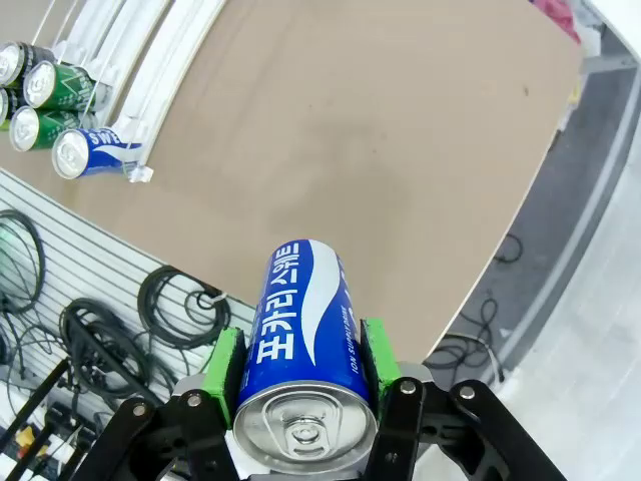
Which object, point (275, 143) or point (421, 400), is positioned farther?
point (275, 143)

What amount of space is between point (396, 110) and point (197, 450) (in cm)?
44.4

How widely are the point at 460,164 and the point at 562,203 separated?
4.379 feet

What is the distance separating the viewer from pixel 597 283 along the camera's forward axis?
1250 millimetres

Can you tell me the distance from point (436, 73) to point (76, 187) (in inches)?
20.94

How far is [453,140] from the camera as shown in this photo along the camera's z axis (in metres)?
0.451

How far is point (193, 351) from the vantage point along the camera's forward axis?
26.86 inches

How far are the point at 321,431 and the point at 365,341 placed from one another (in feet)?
0.140

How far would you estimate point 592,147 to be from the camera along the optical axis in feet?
4.453

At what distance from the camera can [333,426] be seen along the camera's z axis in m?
0.112

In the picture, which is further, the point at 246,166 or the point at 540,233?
the point at 540,233

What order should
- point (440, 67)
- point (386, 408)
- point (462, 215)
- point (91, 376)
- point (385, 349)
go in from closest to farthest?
point (386, 408)
point (385, 349)
point (440, 67)
point (462, 215)
point (91, 376)

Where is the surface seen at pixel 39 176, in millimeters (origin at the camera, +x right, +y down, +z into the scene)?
(-440, -116, 438)

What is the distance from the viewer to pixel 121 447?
0.080 meters

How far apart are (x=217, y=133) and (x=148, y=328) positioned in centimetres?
42.7

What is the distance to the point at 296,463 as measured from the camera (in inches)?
4.55

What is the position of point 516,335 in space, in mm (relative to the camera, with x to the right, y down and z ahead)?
(940, 406, 1557)

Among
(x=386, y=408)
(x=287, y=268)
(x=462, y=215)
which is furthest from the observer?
(x=462, y=215)

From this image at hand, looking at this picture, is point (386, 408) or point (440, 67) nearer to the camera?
point (386, 408)

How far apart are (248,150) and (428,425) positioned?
1.345 feet

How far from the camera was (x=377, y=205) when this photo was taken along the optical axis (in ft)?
1.550

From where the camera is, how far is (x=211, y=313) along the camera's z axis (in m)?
0.654

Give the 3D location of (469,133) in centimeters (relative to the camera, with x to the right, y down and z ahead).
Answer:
(19.9, -15.8, 44.8)
